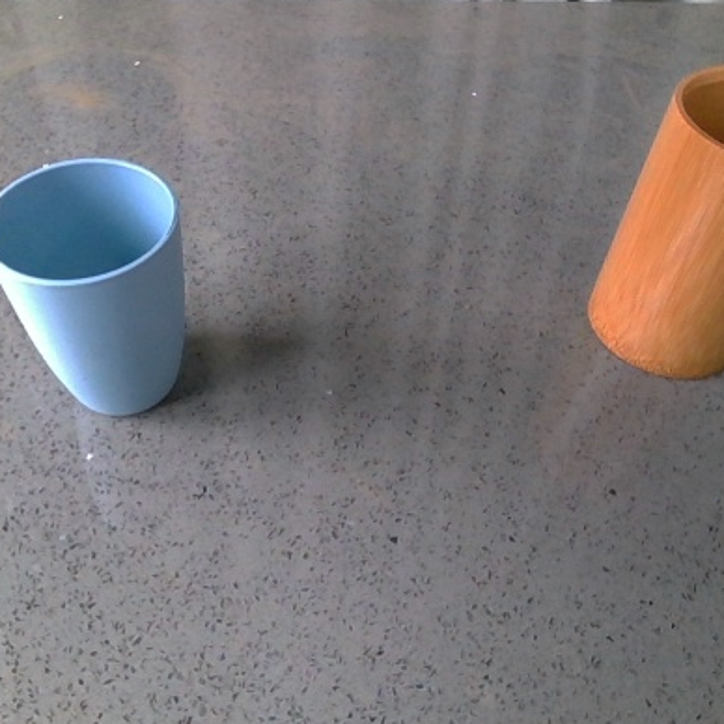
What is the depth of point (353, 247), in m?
0.445
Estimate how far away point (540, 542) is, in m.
0.327
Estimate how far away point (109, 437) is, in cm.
35.7
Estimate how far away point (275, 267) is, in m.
0.432
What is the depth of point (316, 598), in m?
0.306
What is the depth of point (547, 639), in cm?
29.9
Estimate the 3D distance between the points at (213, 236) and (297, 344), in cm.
10.3
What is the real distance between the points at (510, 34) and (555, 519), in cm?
45.6
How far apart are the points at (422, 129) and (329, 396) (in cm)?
25.3
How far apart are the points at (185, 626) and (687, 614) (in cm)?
21.1
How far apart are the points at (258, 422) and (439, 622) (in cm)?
12.6
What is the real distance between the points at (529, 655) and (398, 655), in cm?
5.3
